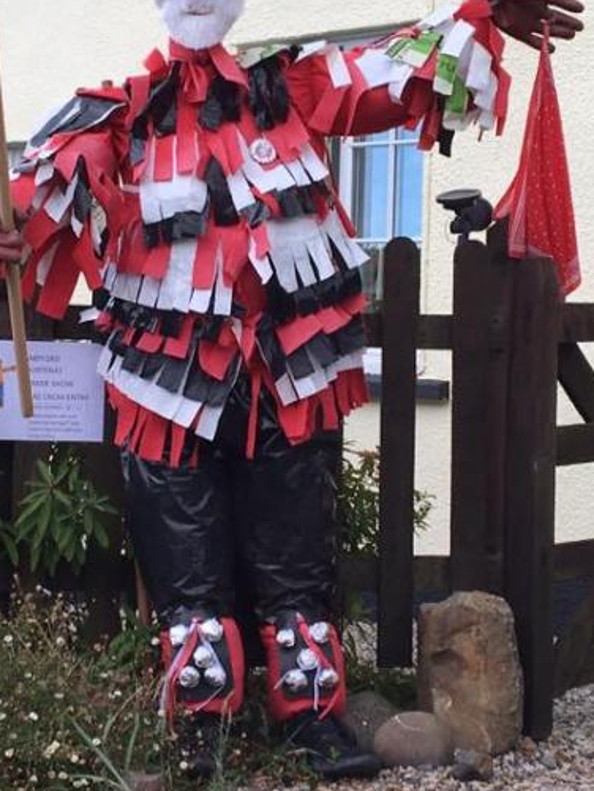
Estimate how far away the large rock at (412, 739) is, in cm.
427.0
